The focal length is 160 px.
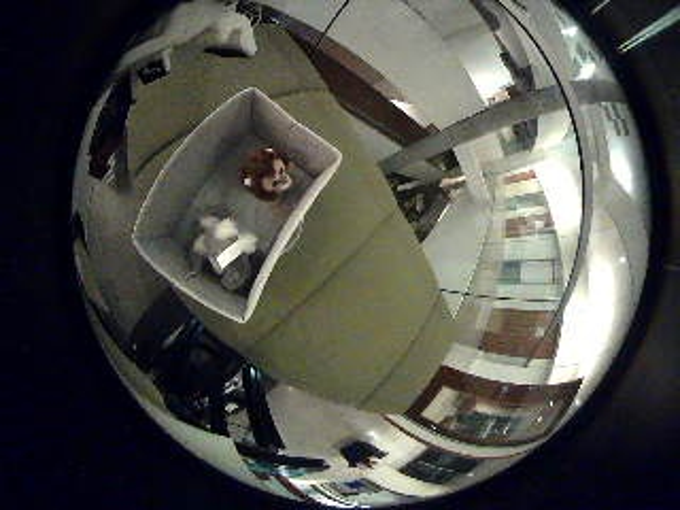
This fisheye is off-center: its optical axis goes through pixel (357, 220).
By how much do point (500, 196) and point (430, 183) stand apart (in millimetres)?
2614

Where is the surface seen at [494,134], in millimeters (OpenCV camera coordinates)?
(3898, -2350, 3322)

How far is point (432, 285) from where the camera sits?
0.742 metres

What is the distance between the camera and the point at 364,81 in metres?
3.943

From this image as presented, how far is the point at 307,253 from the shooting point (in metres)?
0.417

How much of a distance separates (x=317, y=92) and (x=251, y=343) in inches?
33.31

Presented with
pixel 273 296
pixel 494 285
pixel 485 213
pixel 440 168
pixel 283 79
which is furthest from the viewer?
pixel 440 168

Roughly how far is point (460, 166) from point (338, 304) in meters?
6.407

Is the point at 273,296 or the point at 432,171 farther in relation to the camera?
the point at 432,171

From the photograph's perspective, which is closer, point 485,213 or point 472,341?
point 472,341

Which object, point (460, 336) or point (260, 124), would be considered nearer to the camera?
point (260, 124)

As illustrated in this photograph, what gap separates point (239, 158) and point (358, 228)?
40.5 cm

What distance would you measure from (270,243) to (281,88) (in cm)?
51.1

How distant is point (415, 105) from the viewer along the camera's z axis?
384.0 cm

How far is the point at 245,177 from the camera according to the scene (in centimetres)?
24.0

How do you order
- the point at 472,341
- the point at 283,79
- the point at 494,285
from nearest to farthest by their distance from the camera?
the point at 283,79 < the point at 472,341 < the point at 494,285

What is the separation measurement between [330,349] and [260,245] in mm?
386

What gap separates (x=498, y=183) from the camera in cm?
446.6

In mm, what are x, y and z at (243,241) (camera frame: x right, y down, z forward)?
(-198, 42, 232)

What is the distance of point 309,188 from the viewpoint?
41.3 cm

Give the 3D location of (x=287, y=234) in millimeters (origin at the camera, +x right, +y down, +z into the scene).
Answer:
(-111, 29, 234)

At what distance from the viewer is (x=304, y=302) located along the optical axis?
395 mm

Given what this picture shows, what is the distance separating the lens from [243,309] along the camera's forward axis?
21.0 cm
